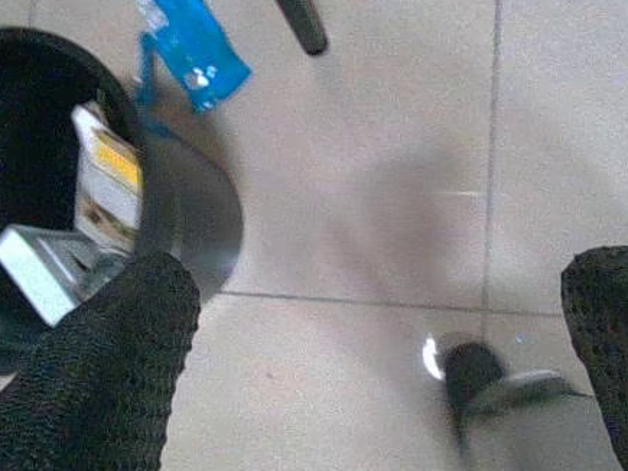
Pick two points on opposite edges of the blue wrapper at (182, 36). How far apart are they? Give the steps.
True size ≈ 6.8 cm
Opposite edges: (158, 53), (213, 16)
Size in pixels = sqrt((213 - 158)^2 + (53 - 16)^2) = 66 px
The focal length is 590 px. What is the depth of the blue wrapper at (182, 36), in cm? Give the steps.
Distance = focal length * true size / size in pixels = 590 * 6.8 / 66 = 60.8 cm
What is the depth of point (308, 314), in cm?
59.4
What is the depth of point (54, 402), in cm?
6.1
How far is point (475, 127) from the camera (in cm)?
57.0
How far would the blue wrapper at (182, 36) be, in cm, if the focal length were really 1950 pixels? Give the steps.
Distance = focal length * true size / size in pixels = 1950 * 6.8 / 66 = 200.9 cm
